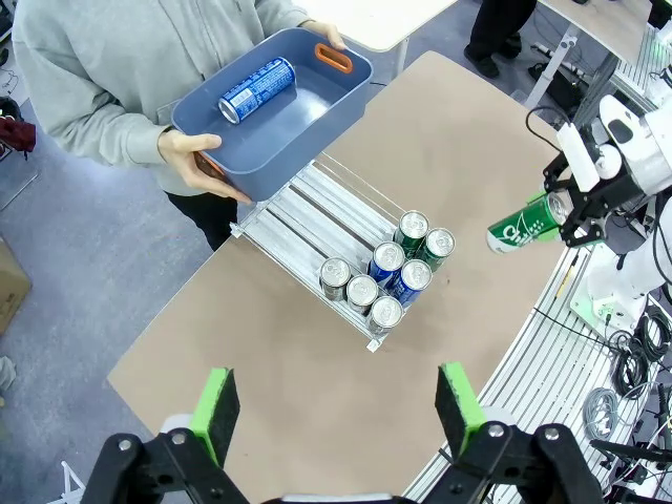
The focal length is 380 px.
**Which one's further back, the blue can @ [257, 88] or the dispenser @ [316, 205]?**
dispenser

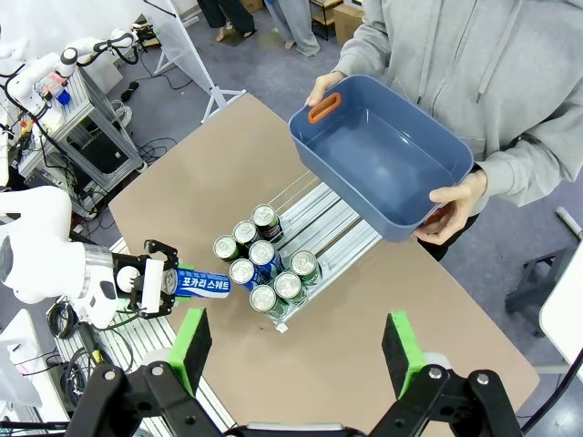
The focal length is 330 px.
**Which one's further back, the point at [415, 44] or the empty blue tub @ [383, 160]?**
empty blue tub @ [383, 160]

